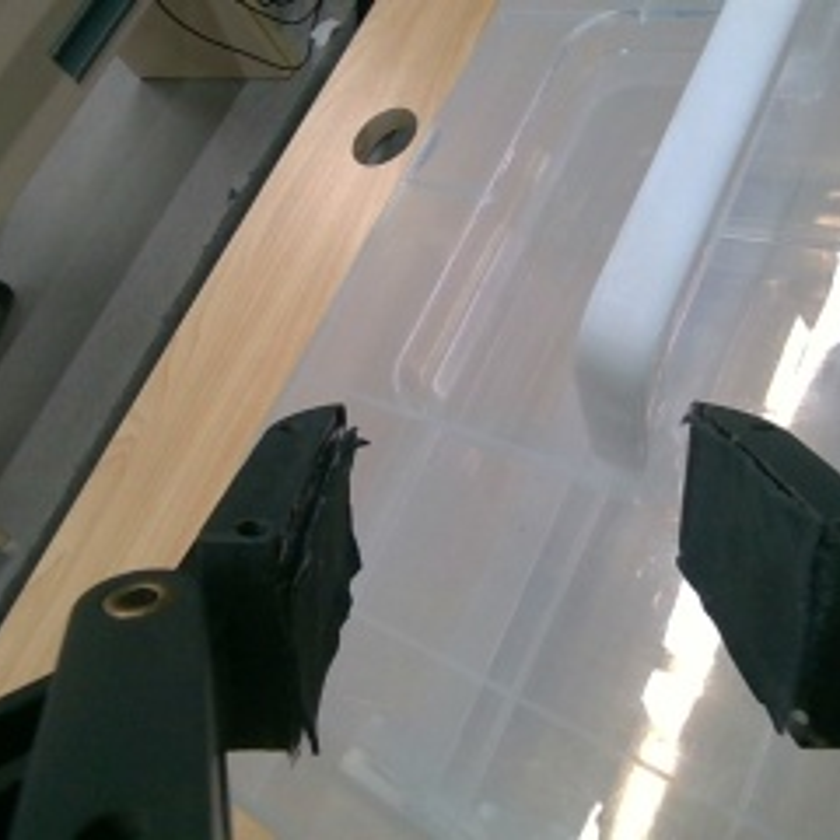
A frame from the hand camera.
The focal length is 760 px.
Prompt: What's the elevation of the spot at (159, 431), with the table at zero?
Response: 0.0 inches.

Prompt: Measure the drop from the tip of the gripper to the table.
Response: 9.6 inches.

